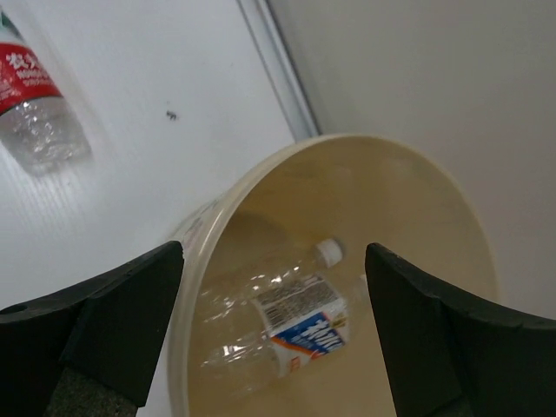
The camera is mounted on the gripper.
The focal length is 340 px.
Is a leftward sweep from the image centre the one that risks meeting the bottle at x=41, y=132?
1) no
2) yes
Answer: 2)
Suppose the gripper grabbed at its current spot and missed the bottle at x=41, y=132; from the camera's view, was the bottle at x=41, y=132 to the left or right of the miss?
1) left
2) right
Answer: 1)
